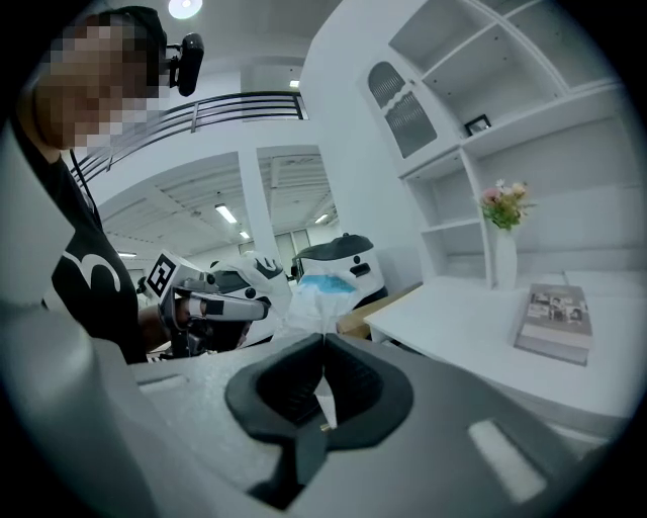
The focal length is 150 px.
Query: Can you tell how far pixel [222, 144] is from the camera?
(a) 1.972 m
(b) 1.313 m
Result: b
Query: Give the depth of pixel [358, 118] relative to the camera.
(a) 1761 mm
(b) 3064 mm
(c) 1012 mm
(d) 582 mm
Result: c
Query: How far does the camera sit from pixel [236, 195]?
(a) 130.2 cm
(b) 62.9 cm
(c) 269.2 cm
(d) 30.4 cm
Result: c
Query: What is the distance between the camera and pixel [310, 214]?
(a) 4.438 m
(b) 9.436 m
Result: a
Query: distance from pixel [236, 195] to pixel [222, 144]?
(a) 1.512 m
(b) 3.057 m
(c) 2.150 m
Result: a
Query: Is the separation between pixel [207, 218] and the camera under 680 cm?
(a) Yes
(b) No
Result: a
